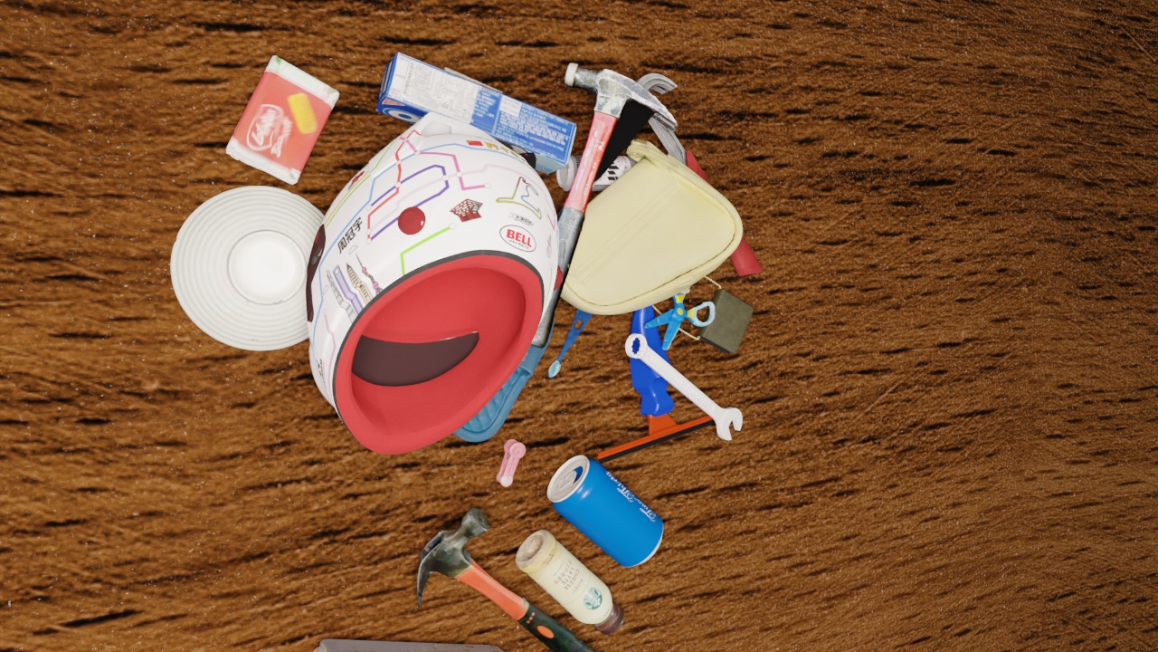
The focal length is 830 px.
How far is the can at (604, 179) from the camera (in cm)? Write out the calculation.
Edges: (556, 171), (627, 170)
True span ~ 8.9 cm
Span in the image = sqrt((627 - 556)**2 + (171 - 170)**2) = 71 px
Distance = focal length * true span / span in the image = 830 * 8.9 / 71 = 104.0 cm
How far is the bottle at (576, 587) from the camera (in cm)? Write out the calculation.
Edges: (523, 541), (618, 629)
True span ~ 16.2 cm
Span in the image = sqrt((618 - 523)**2 + (629 - 541)**2) = 129 px
Distance = focal length * true span / span in the image = 830 * 16.2 / 129 = 104.2 cm
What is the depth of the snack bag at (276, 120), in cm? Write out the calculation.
Edges: (305, 71), (258, 169)
True span ~ 11.5 cm
Span in the image = sqrt((305 - 258)**2 + (169 - 71)**2) = 109 px
Distance = focal length * true span / span in the image = 830 * 11.5 / 109 = 87.6 cm
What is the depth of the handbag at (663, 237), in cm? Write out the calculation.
Edges: (686, 165), (585, 311)
True span ~ 21.7 cm
Span in the image = sqrt((686 - 585)**2 + (311 - 165)**2) = 178 px
Distance = focal length * true span / span in the image = 830 * 21.7 / 178 = 101.2 cm
